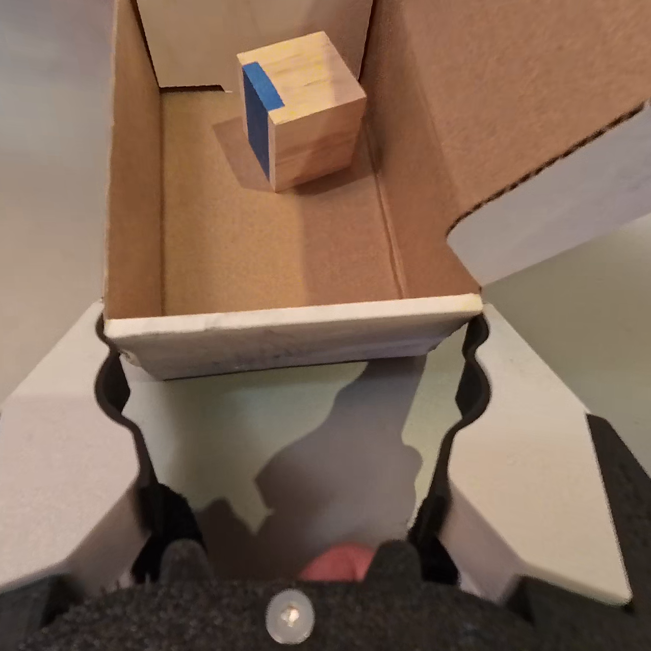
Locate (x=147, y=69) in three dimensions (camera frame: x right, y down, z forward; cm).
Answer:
(-7.9, -11.3, 17.8)

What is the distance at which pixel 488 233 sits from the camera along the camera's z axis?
0.11 meters

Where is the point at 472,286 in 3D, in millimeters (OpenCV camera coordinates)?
(44, -11, 127)

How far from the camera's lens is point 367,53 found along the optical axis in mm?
198

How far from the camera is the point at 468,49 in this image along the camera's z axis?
13.5cm

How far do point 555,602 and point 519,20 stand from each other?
0.14m

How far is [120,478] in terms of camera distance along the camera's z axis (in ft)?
0.22

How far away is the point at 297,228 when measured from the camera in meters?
0.18

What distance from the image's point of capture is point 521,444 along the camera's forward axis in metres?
0.08

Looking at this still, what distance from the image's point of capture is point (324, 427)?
0.510 feet

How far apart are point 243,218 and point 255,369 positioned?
0.227 feet

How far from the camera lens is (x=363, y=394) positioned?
162 millimetres

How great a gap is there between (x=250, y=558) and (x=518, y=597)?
102 millimetres

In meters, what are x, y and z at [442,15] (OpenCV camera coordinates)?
(0.039, -0.105, 0.145)

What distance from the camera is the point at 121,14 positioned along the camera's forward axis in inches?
5.96
